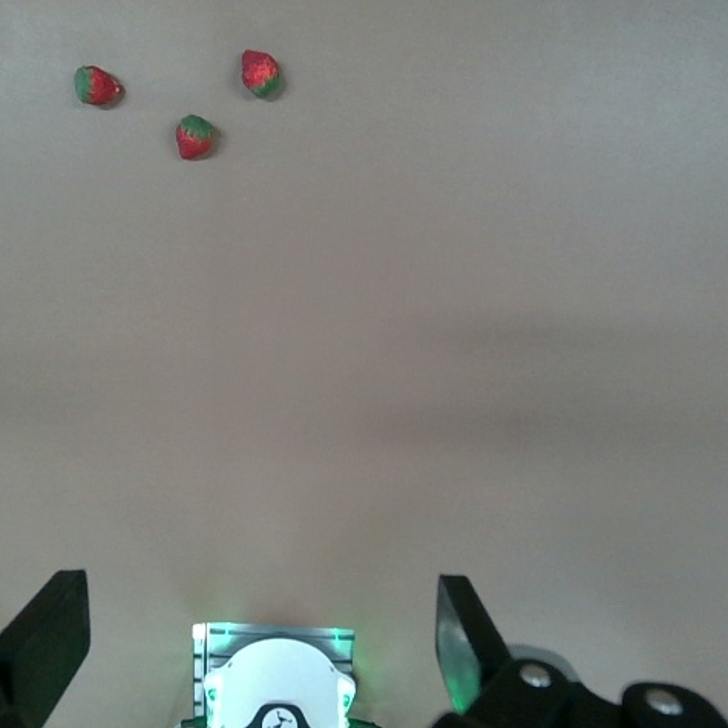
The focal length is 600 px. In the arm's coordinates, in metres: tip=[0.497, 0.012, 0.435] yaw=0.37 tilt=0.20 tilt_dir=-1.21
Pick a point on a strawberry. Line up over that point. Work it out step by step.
Strawberry: pixel (196, 134)
Going straight down, the gripper lands at: (291, 292)
Gap right in the picture ≈ -0.078 m
Gap up in the picture ≈ 0.146 m
Picture right, in the arm's axes = (cos(yaw), sin(yaw)) = (cos(0.37), sin(0.37)) = (0.932, 0.362)
Picture up, in the arm's axes = (-sin(yaw), cos(yaw)) = (-0.362, 0.932)
Move = gap right * picture right + gap up * picture up = -0.078 * (0.932, 0.362) + 0.146 * (-0.362, 0.932) = (-0.126, 0.108) m
Target = tip + move = (0.497, 0.012) + (-0.126, 0.108) = (0.371, 0.120) m
Length of the move = sqrt((-0.126)^2 + 0.108^2) = 0.166 m
Lined up before moving (within 0.02 m)? 0.166 >= 0.02, so no
